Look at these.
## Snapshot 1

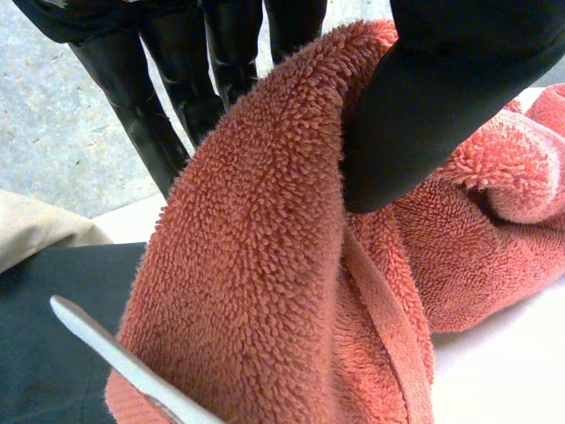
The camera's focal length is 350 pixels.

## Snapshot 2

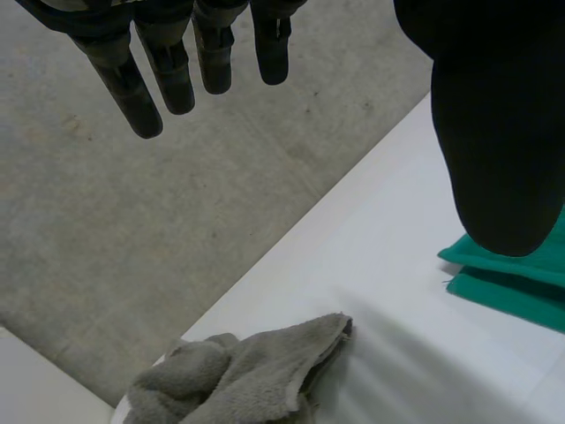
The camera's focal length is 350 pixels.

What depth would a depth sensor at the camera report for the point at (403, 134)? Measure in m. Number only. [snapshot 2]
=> 0.670
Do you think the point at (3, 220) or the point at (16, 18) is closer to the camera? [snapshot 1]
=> point at (3, 220)
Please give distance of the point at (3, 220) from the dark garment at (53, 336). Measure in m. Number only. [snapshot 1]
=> 0.084
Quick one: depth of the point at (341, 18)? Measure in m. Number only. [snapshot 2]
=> 0.710
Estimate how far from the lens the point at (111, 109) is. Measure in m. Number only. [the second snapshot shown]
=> 0.606
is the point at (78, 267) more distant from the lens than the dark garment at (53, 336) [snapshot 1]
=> yes
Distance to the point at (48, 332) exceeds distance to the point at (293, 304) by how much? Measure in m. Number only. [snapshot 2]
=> 0.158
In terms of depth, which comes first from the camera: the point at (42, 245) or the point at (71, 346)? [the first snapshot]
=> point at (71, 346)
